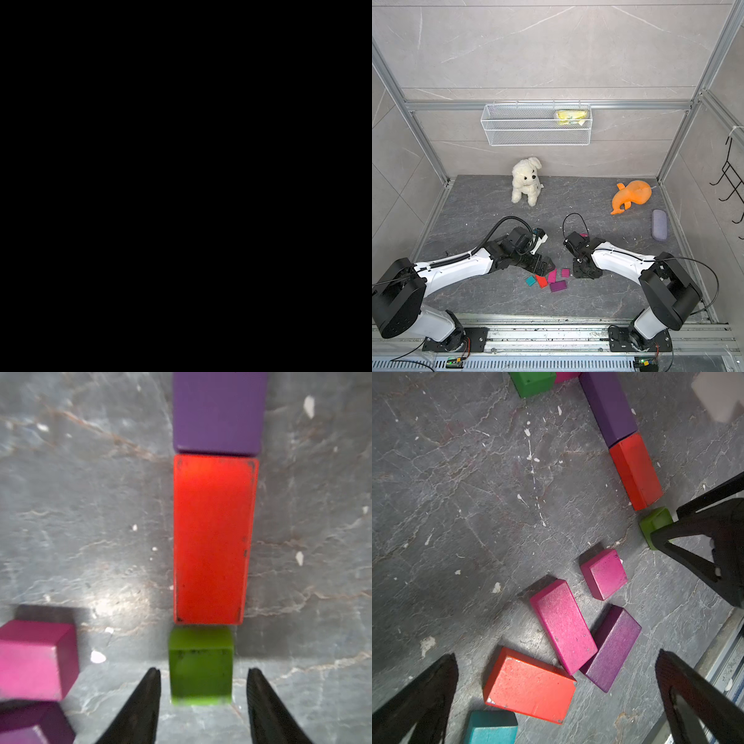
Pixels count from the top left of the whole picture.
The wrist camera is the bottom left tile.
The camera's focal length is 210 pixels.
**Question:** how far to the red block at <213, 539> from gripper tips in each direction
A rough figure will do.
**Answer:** right: 0 centimetres, up: 6 centimetres, forward: 1 centimetre

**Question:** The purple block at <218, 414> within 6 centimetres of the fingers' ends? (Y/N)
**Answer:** N

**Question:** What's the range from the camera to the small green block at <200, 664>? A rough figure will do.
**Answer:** 9 centimetres

